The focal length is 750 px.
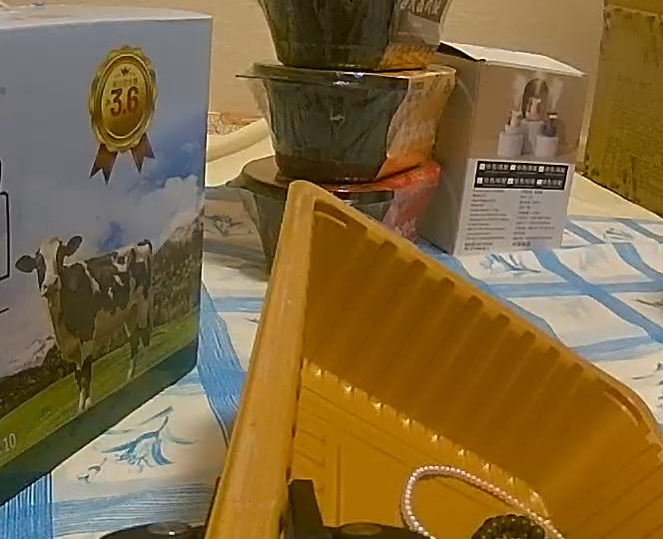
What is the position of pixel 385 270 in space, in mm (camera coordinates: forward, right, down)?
(329, 24, 0)

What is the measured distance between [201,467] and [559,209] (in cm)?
50.0

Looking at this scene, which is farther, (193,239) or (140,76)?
(193,239)

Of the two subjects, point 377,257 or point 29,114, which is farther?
point 377,257

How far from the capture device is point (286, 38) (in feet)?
1.761

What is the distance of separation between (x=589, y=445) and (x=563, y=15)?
117.5cm

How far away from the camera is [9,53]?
0.247m

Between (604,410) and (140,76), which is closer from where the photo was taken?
(140,76)

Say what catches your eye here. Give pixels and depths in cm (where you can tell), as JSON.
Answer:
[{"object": "ribbed yellow plastic tray", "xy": [488, 369], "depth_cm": 34.5}, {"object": "thin silver bead chain", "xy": [423, 499]}]

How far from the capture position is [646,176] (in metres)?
0.999

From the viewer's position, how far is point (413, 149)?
0.624 meters

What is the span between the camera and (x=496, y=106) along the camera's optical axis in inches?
25.58

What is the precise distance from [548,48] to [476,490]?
1195mm

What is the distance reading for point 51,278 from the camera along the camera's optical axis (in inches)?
11.76

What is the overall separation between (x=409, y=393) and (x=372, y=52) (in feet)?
0.948

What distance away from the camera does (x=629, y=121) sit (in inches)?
40.44

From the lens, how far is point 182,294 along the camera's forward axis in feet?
1.308

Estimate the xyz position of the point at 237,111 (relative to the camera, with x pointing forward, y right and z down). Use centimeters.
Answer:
(112.0, -14.3, -24.4)
